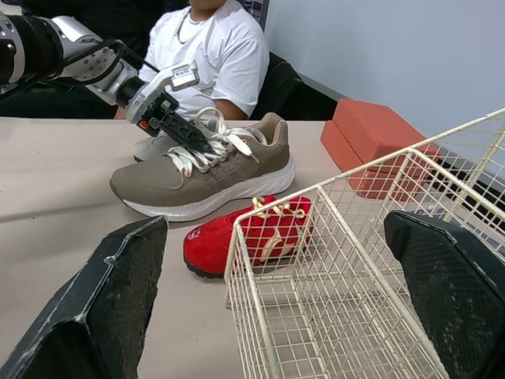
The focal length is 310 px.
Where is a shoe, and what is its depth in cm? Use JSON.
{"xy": [183, 185], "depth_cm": 34.8}
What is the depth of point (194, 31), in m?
0.860
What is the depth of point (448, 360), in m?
0.072
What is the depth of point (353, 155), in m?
0.514
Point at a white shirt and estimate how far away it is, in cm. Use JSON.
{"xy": [226, 43], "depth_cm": 83.7}
